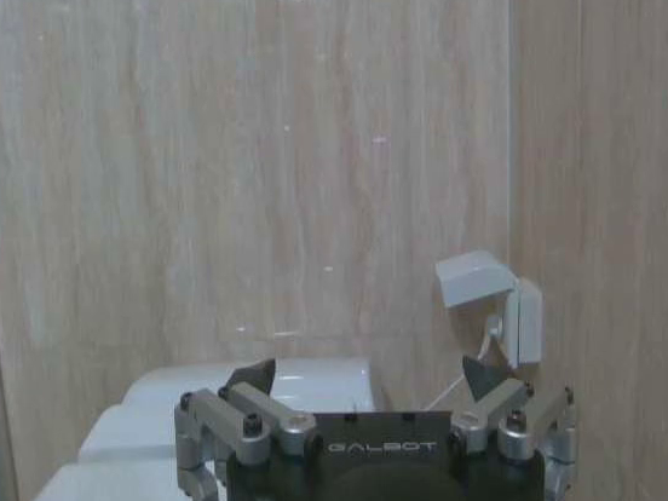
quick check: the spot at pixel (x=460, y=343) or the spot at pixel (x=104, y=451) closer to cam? The spot at pixel (x=104, y=451)
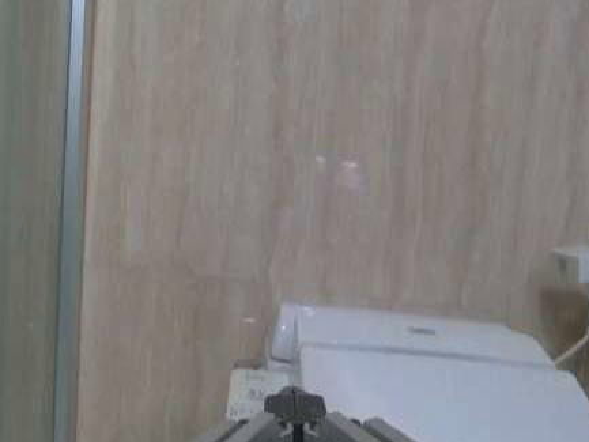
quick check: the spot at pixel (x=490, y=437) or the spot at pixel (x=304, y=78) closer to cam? The spot at pixel (x=490, y=437)
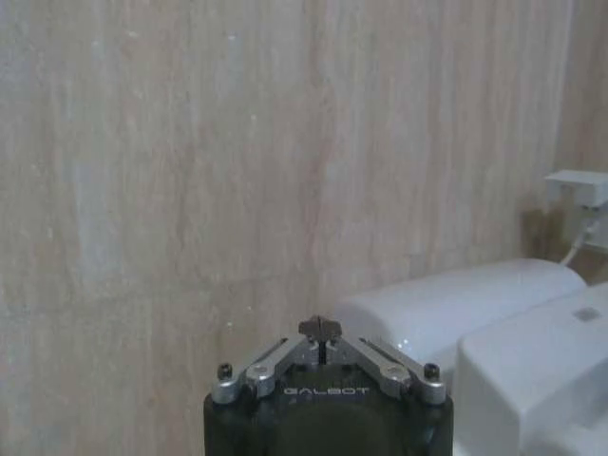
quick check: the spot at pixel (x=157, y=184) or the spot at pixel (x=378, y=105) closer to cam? The spot at pixel (x=157, y=184)
